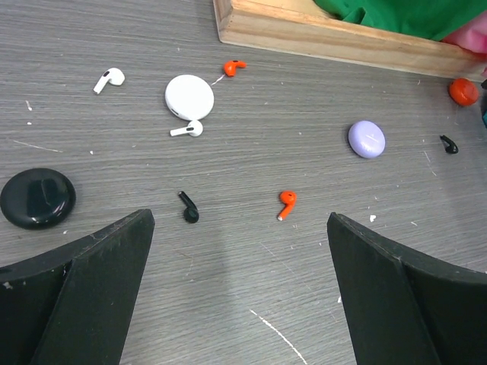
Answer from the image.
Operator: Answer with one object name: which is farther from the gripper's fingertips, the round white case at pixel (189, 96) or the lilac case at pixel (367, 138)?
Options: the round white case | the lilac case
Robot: the lilac case
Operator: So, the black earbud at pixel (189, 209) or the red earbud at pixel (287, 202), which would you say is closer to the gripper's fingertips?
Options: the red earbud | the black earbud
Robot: the black earbud
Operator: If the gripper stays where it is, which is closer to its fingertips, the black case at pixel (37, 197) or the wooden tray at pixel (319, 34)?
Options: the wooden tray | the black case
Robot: the black case
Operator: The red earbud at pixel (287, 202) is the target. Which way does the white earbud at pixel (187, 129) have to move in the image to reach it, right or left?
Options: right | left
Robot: right
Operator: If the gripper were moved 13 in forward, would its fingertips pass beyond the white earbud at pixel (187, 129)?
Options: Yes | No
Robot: Yes
